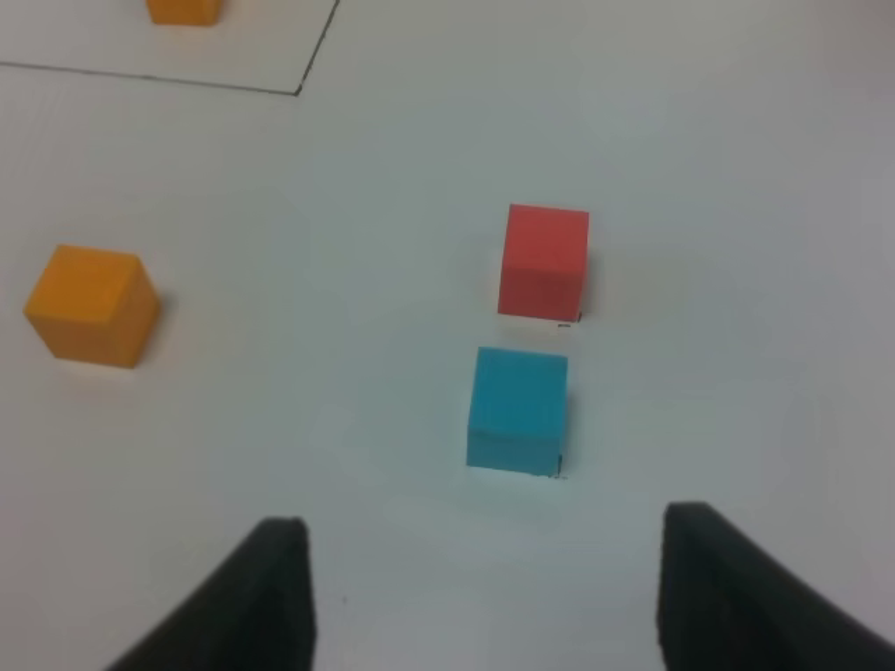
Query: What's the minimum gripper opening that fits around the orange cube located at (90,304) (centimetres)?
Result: 6.0 cm.
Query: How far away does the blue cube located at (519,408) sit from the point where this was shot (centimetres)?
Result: 36.9 cm.
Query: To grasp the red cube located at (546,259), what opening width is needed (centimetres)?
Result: 4.1 cm.
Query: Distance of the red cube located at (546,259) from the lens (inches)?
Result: 16.2 in.
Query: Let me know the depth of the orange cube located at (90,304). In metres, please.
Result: 0.394 m.
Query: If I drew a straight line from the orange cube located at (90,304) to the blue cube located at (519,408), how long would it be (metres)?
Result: 0.202 m.
